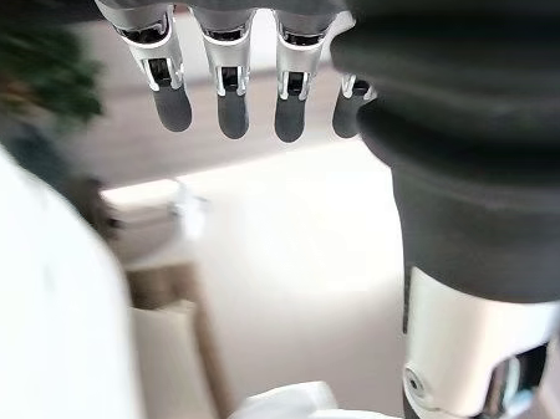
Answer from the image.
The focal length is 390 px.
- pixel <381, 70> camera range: 0.06 m
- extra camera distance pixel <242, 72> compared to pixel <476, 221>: 0.11 m
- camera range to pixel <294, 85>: 0.16 m
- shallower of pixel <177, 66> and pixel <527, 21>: Pixel <527, 21>
